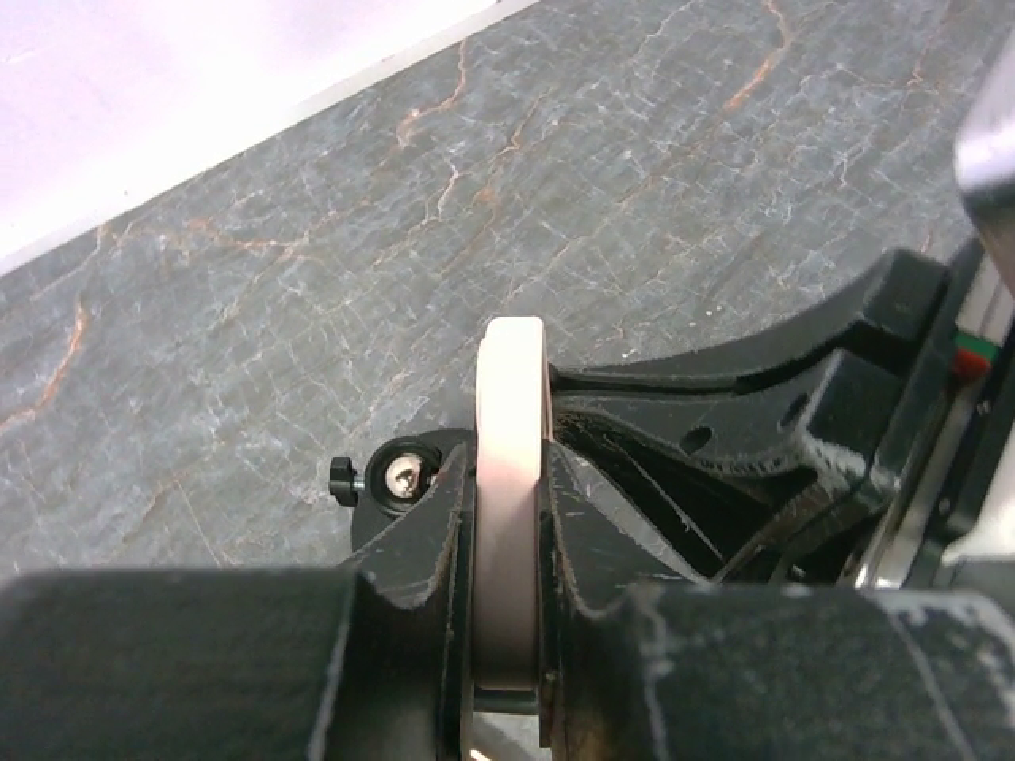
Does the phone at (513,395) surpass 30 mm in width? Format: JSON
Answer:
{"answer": false}
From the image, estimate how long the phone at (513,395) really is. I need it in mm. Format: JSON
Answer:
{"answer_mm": 70}
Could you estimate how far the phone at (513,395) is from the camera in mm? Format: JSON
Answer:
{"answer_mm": 121}
